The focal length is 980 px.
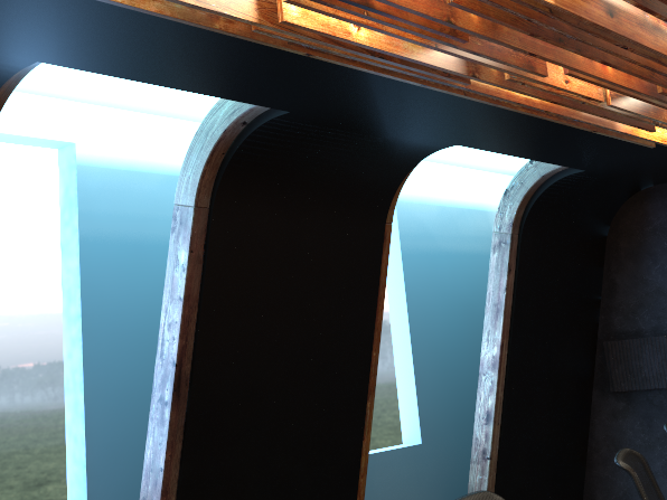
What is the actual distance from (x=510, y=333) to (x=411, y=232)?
55.8 inches

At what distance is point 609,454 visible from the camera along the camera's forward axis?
356 inches

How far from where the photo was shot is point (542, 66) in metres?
4.38

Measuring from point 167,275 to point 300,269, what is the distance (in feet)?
2.92

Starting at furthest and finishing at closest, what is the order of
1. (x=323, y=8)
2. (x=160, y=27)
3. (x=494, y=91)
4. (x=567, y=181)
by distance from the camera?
(x=567, y=181)
(x=494, y=91)
(x=160, y=27)
(x=323, y=8)

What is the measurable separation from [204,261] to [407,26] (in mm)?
2290

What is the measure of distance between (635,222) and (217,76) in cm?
561

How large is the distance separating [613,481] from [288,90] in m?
5.85

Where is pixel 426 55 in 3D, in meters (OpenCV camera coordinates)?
(0.39, -0.82, 4.07)

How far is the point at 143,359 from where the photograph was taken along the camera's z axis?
6462mm

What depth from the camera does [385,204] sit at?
6.53 m

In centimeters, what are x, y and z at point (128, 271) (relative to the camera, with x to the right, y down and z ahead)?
(-133, 13, 646)

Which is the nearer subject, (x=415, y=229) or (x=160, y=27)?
(x=160, y=27)

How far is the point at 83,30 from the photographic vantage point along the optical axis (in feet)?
12.0

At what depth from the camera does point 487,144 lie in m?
6.30

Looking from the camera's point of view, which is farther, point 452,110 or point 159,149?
point 159,149

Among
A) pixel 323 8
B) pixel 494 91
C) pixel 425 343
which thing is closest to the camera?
pixel 323 8

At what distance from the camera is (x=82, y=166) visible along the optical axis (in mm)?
6303

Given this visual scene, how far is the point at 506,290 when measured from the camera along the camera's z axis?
7.88 metres

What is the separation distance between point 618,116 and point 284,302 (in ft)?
7.32

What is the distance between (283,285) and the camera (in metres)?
5.94

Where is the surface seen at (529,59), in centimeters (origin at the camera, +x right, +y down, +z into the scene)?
(88, -85, 430)
